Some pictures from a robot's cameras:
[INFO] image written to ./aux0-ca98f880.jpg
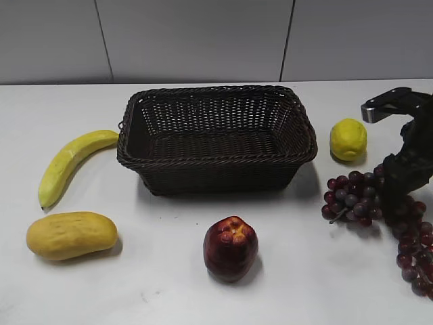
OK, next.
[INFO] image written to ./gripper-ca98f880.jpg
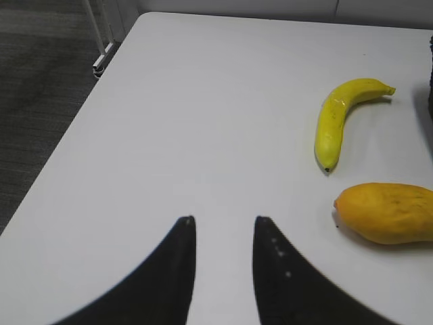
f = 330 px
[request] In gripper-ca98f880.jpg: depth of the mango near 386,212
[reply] Estimated at 0.298 m.
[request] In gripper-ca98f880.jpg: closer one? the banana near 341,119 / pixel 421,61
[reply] The banana near 341,119, I think.
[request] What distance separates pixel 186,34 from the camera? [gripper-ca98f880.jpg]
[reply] Depth: 0.577 m.
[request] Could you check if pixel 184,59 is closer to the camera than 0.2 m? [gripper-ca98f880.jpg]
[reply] no
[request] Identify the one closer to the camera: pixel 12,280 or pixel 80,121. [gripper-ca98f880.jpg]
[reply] The closer one is pixel 12,280.
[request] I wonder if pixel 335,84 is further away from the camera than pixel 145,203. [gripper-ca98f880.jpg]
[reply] yes
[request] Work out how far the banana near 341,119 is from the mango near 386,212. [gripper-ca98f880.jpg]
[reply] Estimated: 0.138 m.
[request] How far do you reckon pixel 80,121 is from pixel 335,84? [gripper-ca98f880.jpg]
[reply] 0.362 m
